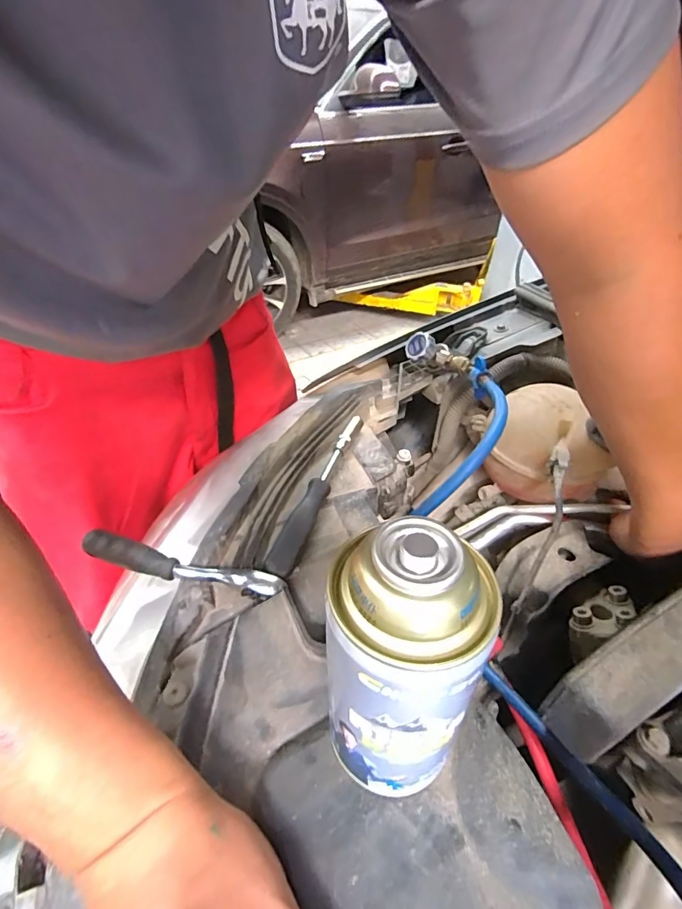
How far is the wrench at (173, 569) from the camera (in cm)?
32.2
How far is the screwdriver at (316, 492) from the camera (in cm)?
39.8
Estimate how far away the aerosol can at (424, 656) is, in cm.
18.8
